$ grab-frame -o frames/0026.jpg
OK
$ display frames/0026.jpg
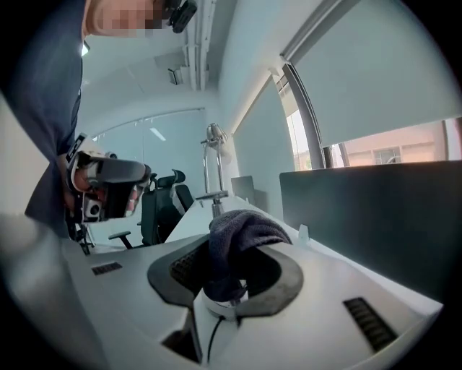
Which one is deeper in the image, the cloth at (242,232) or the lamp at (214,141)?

the lamp

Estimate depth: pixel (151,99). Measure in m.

1.55 m

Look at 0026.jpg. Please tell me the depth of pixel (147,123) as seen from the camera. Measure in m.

1.58 m

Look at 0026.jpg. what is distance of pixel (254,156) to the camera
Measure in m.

1.15 m

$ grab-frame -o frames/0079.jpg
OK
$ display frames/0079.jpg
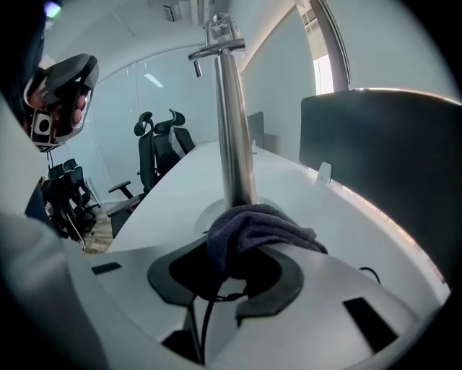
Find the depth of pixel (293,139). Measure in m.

0.63 m

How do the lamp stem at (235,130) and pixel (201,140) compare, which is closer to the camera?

the lamp stem at (235,130)

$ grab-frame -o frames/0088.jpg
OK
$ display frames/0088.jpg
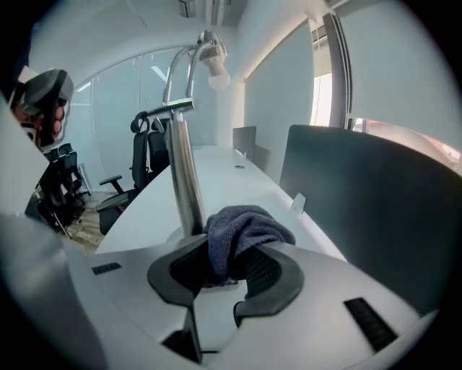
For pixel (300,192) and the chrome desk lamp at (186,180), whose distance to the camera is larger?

pixel (300,192)

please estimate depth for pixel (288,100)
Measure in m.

0.55 m

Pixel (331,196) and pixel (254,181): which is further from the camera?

pixel (254,181)

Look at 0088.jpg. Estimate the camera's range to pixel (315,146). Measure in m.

0.24 m

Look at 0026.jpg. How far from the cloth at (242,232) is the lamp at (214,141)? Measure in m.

0.24 m

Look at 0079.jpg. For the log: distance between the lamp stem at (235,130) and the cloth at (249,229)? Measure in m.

0.09 m

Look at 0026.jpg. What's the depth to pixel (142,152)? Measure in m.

1.61 m

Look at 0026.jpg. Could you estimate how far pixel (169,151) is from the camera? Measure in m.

1.71 m

